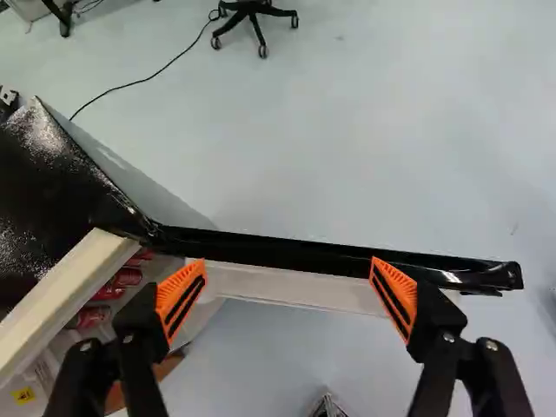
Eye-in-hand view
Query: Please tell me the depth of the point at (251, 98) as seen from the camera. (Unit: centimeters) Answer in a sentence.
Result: In this image, the depth of the point at (251, 98) is roughly 137.9 cm.
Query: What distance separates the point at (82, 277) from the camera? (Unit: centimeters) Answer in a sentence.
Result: The distance from the camera to the point at (82, 277) is 26.2 cm.
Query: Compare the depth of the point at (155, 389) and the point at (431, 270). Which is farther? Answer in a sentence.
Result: Between the point at (155, 389) and the point at (431, 270), the one lying at greater depth is the point at (431, 270).
